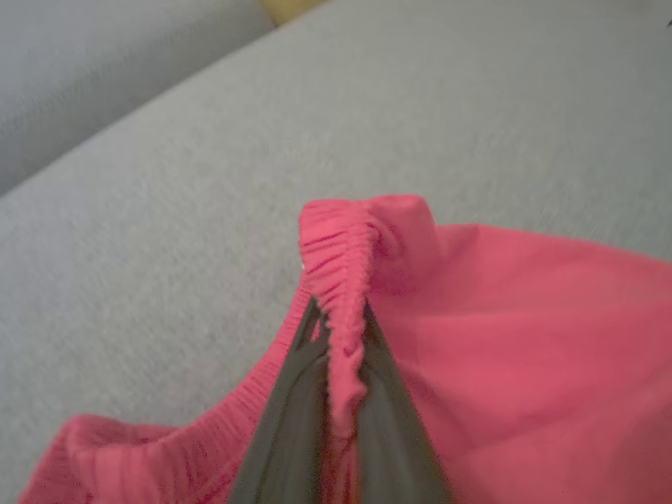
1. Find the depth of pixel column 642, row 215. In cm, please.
17.3cm
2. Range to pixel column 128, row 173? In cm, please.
19.8cm
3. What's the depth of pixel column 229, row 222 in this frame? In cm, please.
16.9cm
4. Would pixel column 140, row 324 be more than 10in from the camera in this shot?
nope
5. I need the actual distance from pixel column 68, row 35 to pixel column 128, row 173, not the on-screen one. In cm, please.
30.4cm
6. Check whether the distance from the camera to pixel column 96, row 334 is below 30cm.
yep
